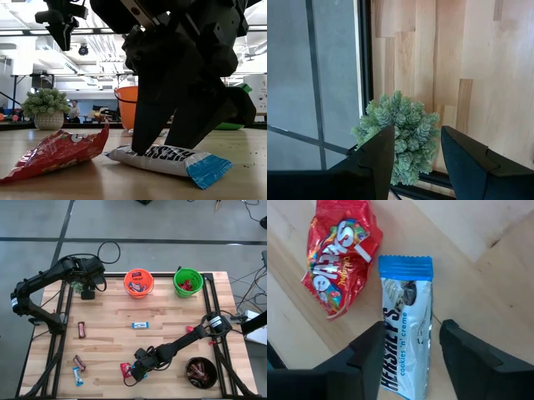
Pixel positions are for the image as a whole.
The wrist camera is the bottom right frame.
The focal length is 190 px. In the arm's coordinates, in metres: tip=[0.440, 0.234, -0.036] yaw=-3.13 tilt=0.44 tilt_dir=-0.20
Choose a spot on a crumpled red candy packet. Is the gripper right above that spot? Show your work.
Crumpled red candy packet: at (337, 256)
Going straight down, the gripper lands at: (417, 331)
Offset right in the image ≈ -0.039 m
Offset up in the image ≈ 0.042 m
Image right, in the arm's axes = (cos(yaw), sin(yaw)) = (cos(-3.13), sin(-3.13)) = (-1.000, -0.012)
Image up, in the arm's axes = (-sin(yaw), cos(yaw)) = (0.012, -1.000)
Move = offset right × image right + offset up × image up = -0.039 × (-1.000, -0.012) + 0.042 × (0.012, -1.000) = (0.040, -0.042) m
Target = tip + move = (0.440, 0.234) + (0.040, -0.042) = (0.480, 0.192) m
Distance to move = √(0.040² + (-0.042)²) = 0.058 m
Lined up (within 0.02 m)? 0.058 ≥ 0.02, so no
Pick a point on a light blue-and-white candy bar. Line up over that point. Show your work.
Light blue-and-white candy bar: at (404, 307)
Going straight down, the gripper lands at: (417, 331)
Offset right in the image ≈ -0.004 m
Offset up in the image ≈ 0.018 m
Image right, in the arm's axes = (cos(yaw), sin(yaw)) = (cos(-3.13), sin(-3.13)) = (-1.000, -0.012)
Image up, in the arm's axes = (-sin(yaw), cos(yaw)) = (0.012, -1.000)
Move = offset right × image right + offset up × image up = -0.004 × (-1.000, -0.012) + 0.018 × (0.012, -1.000) = (0.004, -0.018) m
Target = tip + move = (0.440, 0.234) + (0.004, -0.018) = (0.444, 0.216) m
Distance to move = √(0.004² + (-0.018)²) = 0.018 m
Lined up to begin with (within 0.02 m)? 0.018 < 0.02, so yes
